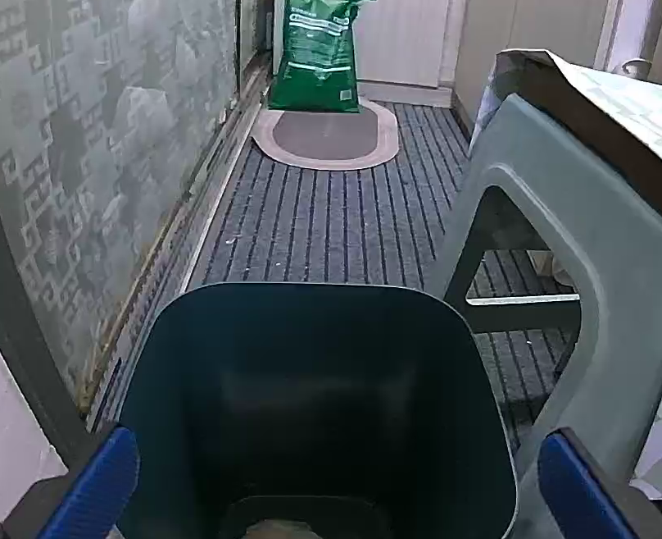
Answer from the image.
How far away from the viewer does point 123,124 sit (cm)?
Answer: 48.7 cm
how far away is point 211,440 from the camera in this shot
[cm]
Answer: 42.3 cm
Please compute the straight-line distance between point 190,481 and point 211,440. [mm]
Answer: 45 mm
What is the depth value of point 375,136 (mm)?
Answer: 1317 mm
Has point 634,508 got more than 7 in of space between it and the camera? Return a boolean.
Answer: False
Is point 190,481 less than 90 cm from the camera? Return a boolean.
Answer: True
